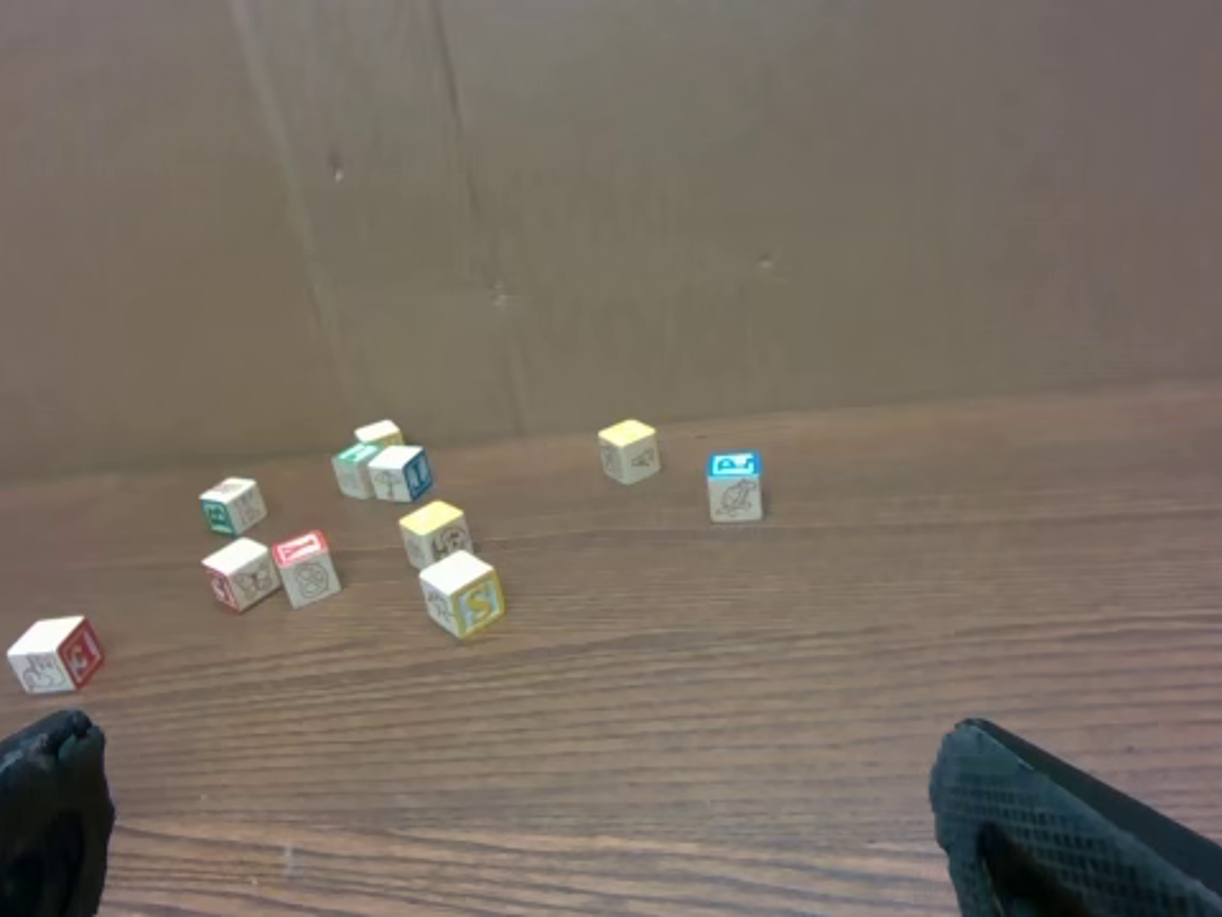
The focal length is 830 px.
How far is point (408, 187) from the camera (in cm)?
58.8
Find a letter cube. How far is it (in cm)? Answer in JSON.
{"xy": [459, 582], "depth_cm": 42.7}
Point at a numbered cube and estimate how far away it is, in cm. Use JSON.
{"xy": [57, 653], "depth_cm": 44.1}
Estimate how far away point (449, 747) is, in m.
0.361
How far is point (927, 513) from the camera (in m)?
0.456
